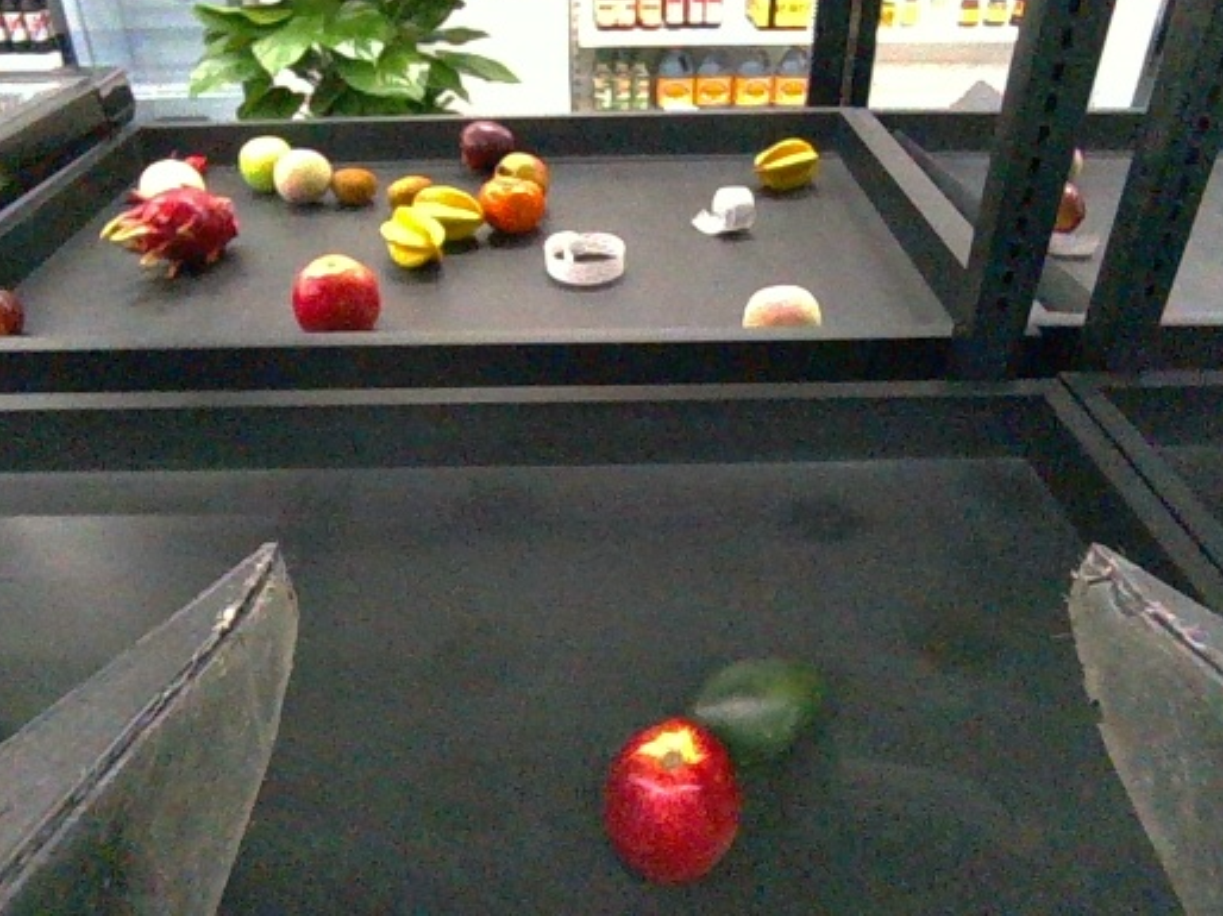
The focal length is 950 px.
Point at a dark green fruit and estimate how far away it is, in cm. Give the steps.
Location: (760, 705)
Edges: (729, 665), (796, 739)
Size in pixels = sqrt((796 - 729)**2 + (739 - 665)**2) = 100 px
Physical size ~ 5.8 cm
Distance = focal length * physical size / size in pixels = 950 * 5.8 / 100 = 55.1 cm
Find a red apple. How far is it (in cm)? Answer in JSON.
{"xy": [672, 800], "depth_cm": 49.6}
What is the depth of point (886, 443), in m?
0.826
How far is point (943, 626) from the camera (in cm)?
67.1
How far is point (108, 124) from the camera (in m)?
1.529
